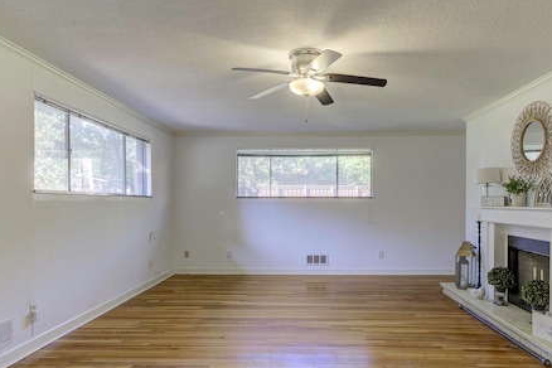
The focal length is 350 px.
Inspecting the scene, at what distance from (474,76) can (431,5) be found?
1418 mm

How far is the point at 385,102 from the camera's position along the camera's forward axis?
13.2 feet

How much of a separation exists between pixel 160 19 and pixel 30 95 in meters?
1.51

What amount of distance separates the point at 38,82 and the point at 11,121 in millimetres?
454

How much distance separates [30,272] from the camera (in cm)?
293

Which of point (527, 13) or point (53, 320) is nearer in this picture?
point (527, 13)

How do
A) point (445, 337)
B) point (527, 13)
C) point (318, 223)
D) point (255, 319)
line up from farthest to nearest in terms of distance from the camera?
1. point (318, 223)
2. point (255, 319)
3. point (445, 337)
4. point (527, 13)

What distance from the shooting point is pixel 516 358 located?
8.37 feet

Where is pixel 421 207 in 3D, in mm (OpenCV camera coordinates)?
(2461, 403, 5659)

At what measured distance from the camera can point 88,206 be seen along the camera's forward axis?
3.73 m

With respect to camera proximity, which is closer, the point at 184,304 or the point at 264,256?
the point at 184,304

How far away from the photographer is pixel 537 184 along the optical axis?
314cm

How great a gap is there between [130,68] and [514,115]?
381 centimetres

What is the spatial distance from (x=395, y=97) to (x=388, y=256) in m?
2.92

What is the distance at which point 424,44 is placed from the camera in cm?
251

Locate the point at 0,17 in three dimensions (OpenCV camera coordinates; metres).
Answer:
(-1.72, -1.04, 2.37)

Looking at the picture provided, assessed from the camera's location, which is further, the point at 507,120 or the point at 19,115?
the point at 507,120

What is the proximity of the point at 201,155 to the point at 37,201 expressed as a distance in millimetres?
3194

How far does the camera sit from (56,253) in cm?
323

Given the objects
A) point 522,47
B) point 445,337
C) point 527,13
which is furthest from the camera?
point 445,337

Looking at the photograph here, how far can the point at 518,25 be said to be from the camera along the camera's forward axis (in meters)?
2.20

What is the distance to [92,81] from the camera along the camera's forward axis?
3.52 m

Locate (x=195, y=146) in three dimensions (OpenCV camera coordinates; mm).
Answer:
(-1351, -616, 6092)
